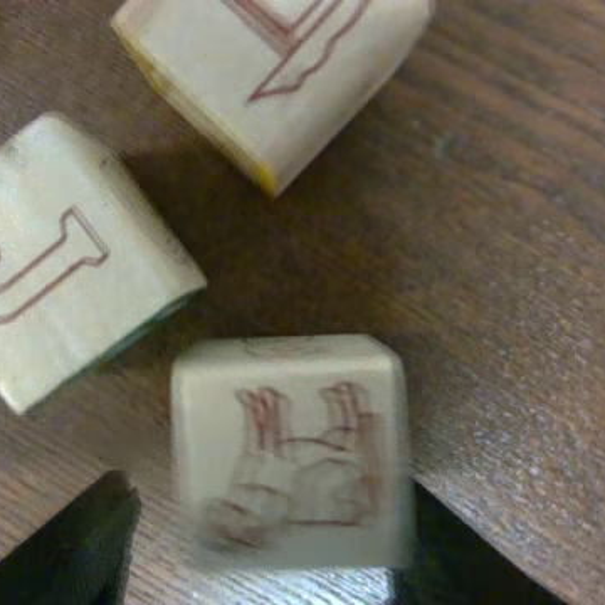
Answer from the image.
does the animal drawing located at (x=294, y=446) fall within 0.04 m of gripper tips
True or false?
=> True
